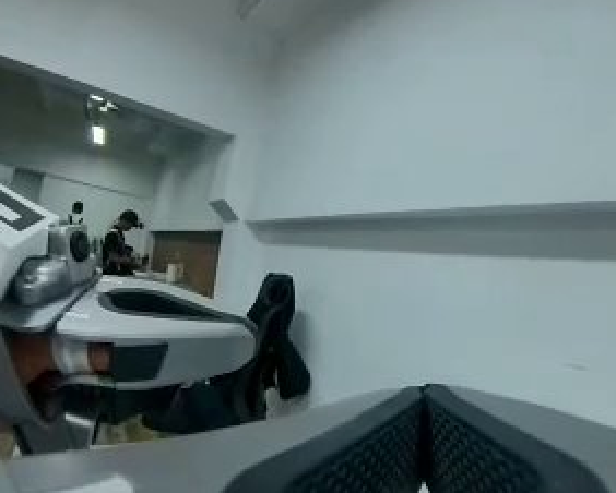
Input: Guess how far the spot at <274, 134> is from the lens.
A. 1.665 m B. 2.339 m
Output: B
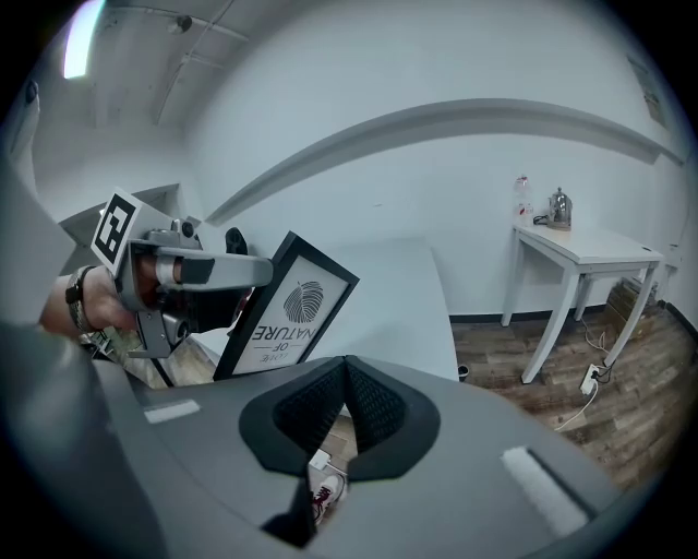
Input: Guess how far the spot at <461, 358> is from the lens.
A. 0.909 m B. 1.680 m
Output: A
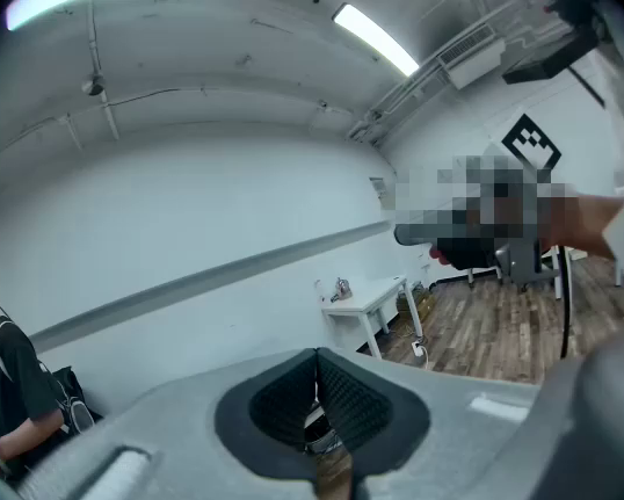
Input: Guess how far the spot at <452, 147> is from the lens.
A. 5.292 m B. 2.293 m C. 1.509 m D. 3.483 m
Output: B
